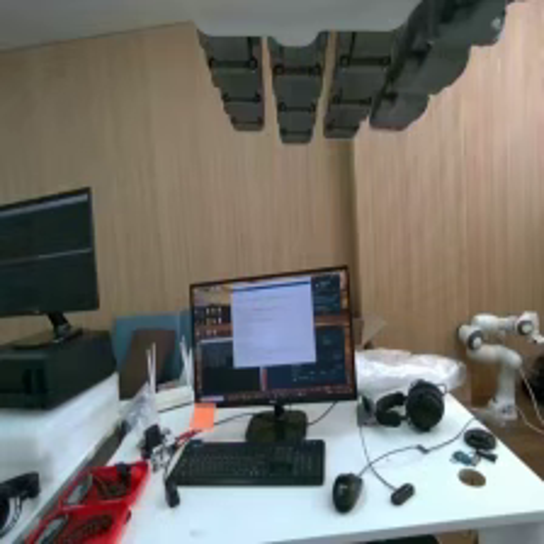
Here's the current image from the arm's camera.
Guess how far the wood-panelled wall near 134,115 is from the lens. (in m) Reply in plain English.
Roughly 2.80 m from the viewpoint.
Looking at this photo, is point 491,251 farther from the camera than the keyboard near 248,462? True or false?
True.
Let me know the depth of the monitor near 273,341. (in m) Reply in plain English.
I'd estimate 1.09 m.
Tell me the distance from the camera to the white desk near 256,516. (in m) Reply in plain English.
It's roughly 0.79 m from the lens.
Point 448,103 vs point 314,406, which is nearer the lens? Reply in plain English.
Point 314,406 is closer.
